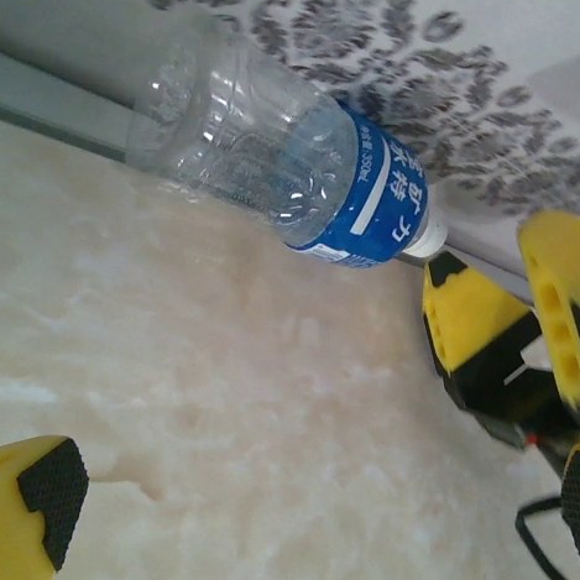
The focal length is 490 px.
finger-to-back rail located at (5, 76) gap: 171 millimetres
